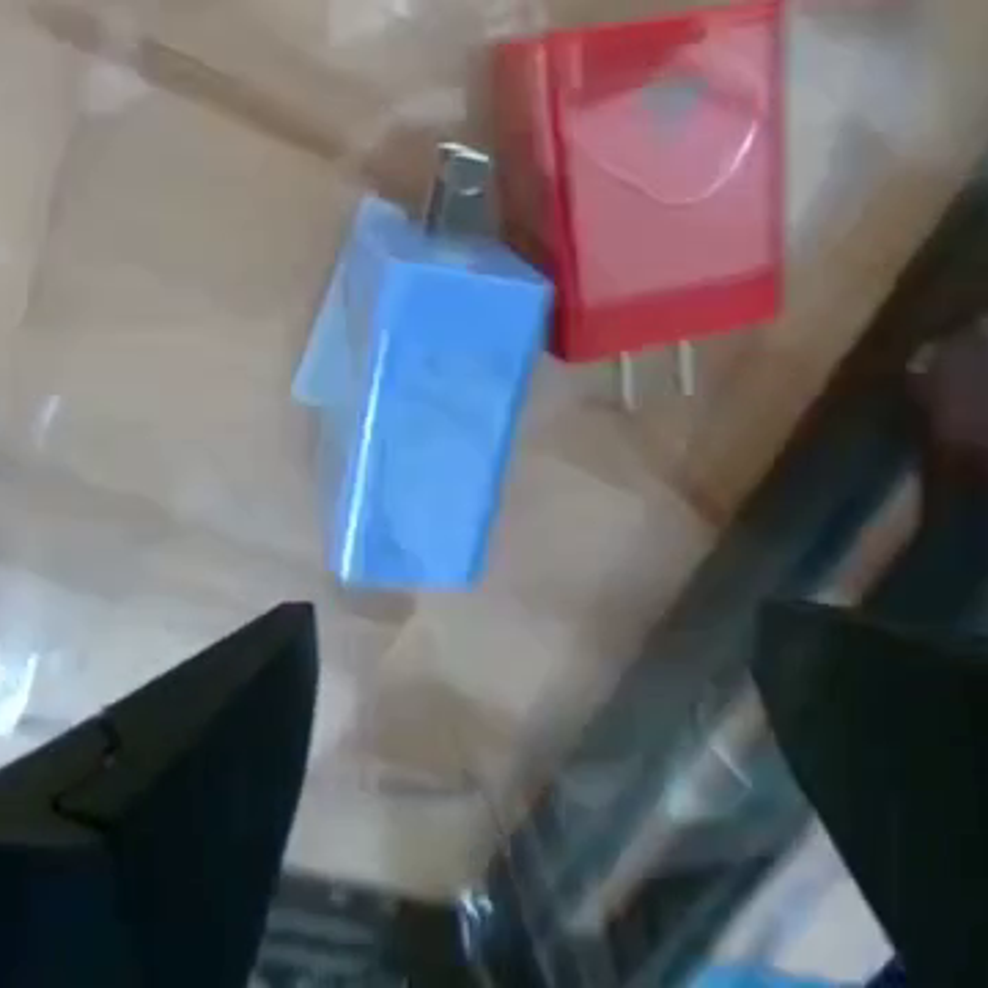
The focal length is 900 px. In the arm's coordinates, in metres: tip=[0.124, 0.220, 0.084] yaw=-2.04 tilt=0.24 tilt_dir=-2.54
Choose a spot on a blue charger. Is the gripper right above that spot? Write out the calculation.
Blue charger: pixel (426, 341)
Going straight down, the gripper lands at: (470, 478)
Error right in the image ≈ -0.007 m
Error up in the image ≈ 0.025 m
Image right, in the arm's axes = (cos(yaw), sin(yaw)) = (cos(-2.04), sin(-2.04)) = (-0.452, -0.892)
Image up, in the arm's axes = (-sin(yaw), cos(yaw)) = (0.892, -0.452)
Move = error right × image right + error up × image up = -0.007 × (-0.452, -0.892) + 0.025 × (0.892, -0.452) = (0.025, -0.005) m
Goal = tip + move = (0.124, 0.220) + (0.025, -0.005) = (0.149, 0.215) m
Distance to move = √(0.025² + (-0.005)²) = 0.025 m
Lined up (within 0.02 m)? 0.025 ≥ 0.02, so no
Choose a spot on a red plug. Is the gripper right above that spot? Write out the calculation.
Red plug: pixel (640, 105)
Going straight down, the gripper lands at: (470, 478)
Error right in the image ≈ 0.035 m
Error up in the image ≈ 0.056 m
Image right, in the arm's axes = (cos(yaw), sin(yaw)) = (cos(-2.04), sin(-2.04)) = (-0.452, -0.892)
Image up, in the arm's axes = (-sin(yaw), cos(yaw)) = (0.892, -0.452)
Move = error right × image right + error up × image up = 0.035 × (-0.452, -0.892) + 0.056 × (0.892, -0.452) = (0.034, -0.057) m
Goal = tip + move = (0.124, 0.220) + (0.034, -0.057) = (0.158, 0.163) m
Distance to move = √(0.034² + (-0.057)²) = 0.066 m
Lined up (within 0.02 m)? 0.066 ≥ 0.02, so no
